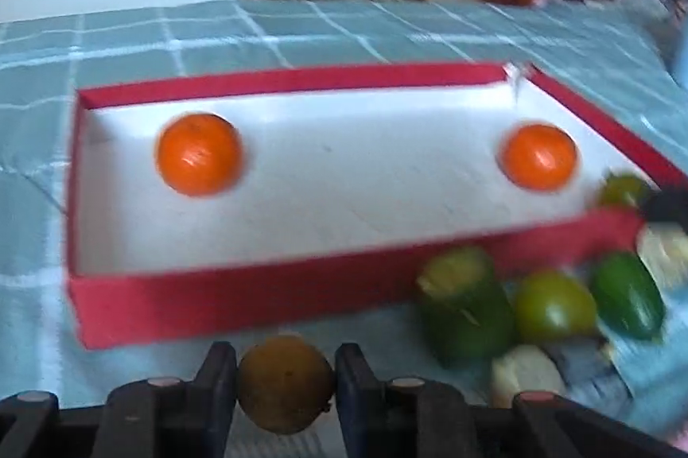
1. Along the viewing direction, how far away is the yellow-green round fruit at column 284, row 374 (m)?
0.129
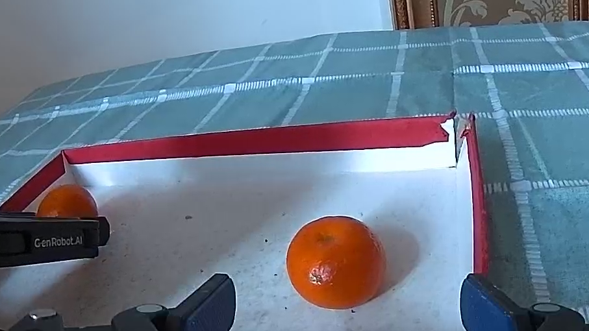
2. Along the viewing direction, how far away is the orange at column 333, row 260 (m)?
0.204
